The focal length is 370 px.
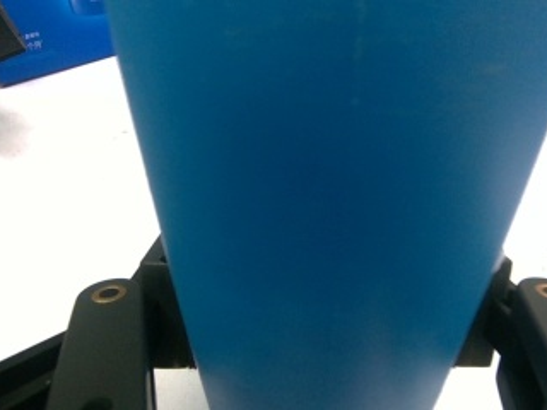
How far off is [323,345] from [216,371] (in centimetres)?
2.5

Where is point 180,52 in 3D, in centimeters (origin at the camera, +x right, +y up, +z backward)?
(-1.0, 1.6, -3.9)

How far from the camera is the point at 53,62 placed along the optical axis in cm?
43.1

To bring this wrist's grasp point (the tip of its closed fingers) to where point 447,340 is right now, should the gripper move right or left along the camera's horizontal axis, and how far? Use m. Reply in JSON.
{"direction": "right", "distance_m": 0.021}

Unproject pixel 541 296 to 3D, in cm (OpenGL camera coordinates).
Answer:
(5.0, -1.7, -6.9)

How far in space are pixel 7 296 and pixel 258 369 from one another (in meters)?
0.174

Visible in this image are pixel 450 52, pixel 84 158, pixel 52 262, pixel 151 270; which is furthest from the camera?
pixel 84 158

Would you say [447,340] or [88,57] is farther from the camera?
[88,57]

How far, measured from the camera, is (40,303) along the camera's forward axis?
7.01 inches

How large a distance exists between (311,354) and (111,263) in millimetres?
161

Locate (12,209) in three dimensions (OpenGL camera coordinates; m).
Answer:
(-0.167, -0.003, -0.237)

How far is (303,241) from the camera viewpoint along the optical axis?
0.161 ft

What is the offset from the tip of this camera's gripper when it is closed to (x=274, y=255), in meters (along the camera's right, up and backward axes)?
(-0.009, 0.000, 0.061)

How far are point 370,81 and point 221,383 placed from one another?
0.065m

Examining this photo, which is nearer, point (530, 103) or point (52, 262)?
point (530, 103)

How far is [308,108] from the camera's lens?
39 millimetres

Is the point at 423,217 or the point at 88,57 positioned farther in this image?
the point at 88,57

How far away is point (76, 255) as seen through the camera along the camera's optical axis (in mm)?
201

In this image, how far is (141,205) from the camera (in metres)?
0.233

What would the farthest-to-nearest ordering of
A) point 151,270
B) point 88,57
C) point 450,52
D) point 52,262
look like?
point 88,57, point 52,262, point 151,270, point 450,52

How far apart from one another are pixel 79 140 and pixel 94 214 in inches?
4.12

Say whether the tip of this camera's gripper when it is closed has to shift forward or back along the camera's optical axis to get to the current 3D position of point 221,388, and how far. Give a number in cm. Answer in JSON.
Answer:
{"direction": "back", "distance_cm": 3.6}

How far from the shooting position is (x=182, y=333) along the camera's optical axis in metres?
0.080

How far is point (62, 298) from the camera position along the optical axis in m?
0.179

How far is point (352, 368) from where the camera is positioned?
63mm

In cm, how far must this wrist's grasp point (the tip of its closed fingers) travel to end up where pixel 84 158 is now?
23.0

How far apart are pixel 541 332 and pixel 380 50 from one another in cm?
5.6
